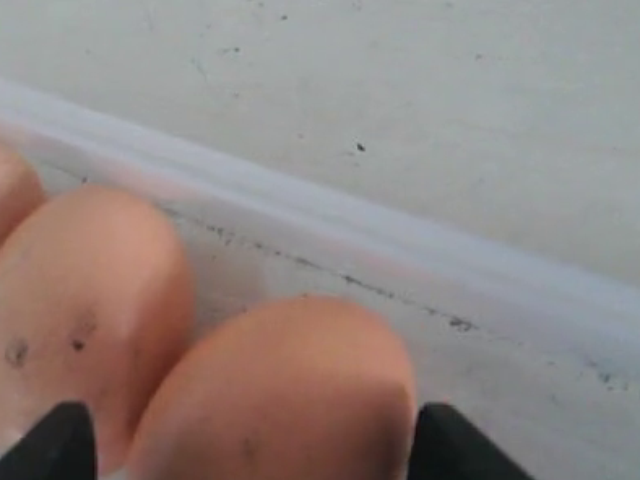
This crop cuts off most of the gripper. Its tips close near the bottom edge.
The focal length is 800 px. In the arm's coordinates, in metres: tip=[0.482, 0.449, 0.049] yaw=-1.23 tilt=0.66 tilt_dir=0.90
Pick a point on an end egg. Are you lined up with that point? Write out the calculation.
End egg: pixel (270, 451)
Spot straight below the gripper: (254, 459)
Error right in the image ≈ 0.005 m
Error up in the image ≈ 0.001 m
Image right, in the arm's axes = (cos(yaw), sin(yaw)) = (cos(-1.23), sin(-1.23)) = (0.334, -0.942)
Image up, in the arm's axes = (-sin(yaw), cos(yaw)) = (0.942, 0.334)
Move = error right · image right + error up · image up = 0.005 · (0.334, -0.942) + 0.001 · (0.942, 0.334) = (0.003, -0.004) m
Goal = tip + move = (0.482, 0.449) + (0.003, -0.004) = (0.485, 0.445) m
Length of the move = √(0.003² + (-0.004)²) = 0.005 m
Lined up (within 0.02 m)? 0.005 < 0.02, so yes
